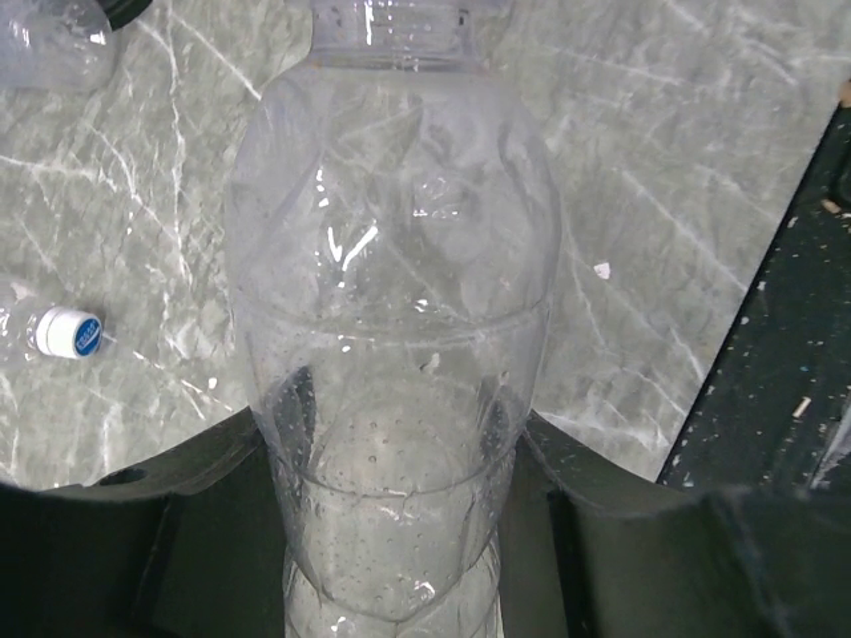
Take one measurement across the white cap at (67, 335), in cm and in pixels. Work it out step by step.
Physical size ≈ 3.0 cm
Edge pixels: (65, 356), (72, 309)
Size in the image = √((72 − 65)² + (356 − 309)²) = 48 px
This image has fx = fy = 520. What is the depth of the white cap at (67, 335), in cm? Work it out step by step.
Distance = focal length × physical size ÷ size in the image = 520 × 3.0 ÷ 48 = 32.5 cm
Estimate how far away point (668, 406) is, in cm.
27.7
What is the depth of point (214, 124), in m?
0.344
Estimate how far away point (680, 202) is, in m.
0.287
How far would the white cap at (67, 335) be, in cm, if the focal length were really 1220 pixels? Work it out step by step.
Distance = focal length × physical size ÷ size in the image = 1220 × 3.0 ÷ 48 = 76.2 cm
